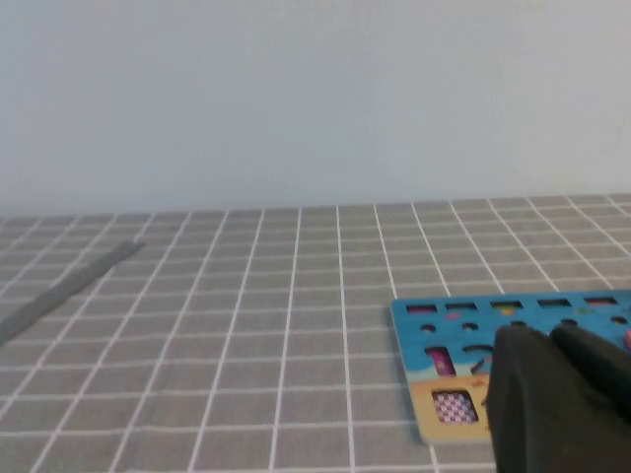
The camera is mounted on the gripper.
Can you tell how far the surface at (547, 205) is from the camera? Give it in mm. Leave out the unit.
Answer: 722
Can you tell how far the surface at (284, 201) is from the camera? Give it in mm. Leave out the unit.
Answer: 760
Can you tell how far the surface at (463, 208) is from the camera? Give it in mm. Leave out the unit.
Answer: 731
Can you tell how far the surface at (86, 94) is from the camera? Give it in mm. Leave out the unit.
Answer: 696
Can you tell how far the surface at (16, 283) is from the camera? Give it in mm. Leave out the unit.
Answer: 604
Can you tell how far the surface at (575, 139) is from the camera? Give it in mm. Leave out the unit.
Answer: 721
